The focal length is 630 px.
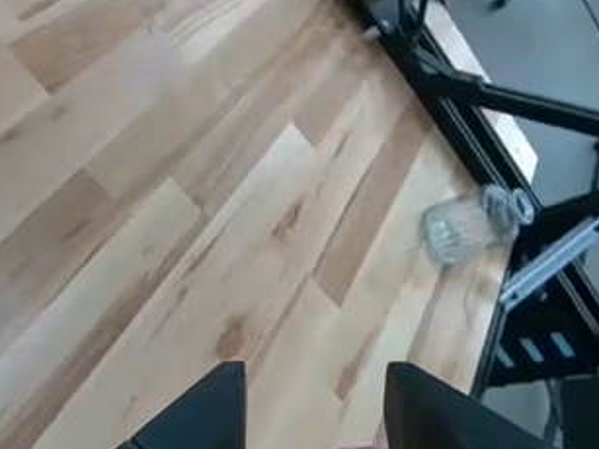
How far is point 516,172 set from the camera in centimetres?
80.8

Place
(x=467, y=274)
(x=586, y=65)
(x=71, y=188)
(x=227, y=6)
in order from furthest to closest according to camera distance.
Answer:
1. (x=586, y=65)
2. (x=467, y=274)
3. (x=227, y=6)
4. (x=71, y=188)

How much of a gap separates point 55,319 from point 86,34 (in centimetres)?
19.9

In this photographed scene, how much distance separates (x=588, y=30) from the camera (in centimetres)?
459.3

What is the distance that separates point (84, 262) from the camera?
0.377 metres

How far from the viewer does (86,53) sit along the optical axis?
1.400 feet

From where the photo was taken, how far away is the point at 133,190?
41.9cm

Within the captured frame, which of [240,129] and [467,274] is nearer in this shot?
[240,129]

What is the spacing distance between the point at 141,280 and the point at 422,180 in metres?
0.378

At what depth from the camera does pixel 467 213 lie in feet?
2.048

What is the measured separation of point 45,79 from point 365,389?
0.338m

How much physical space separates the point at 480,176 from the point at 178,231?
0.454m

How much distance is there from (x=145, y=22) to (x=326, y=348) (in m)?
0.284

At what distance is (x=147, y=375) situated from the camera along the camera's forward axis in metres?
0.383

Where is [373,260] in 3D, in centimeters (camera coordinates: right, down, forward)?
(6.7, 3.4, 58.2)

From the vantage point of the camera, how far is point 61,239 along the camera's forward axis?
14.63 inches

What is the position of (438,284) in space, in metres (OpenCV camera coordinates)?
(0.140, 0.061, 0.649)

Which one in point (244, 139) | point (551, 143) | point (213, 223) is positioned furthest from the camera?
point (551, 143)

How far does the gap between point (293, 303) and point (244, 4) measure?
0.264 m

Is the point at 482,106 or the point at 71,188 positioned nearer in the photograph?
the point at 71,188

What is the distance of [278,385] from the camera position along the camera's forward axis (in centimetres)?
45.5

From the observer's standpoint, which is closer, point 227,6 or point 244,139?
point 244,139

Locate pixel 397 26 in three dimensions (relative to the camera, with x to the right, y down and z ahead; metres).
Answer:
(0.103, -0.209, 0.698)
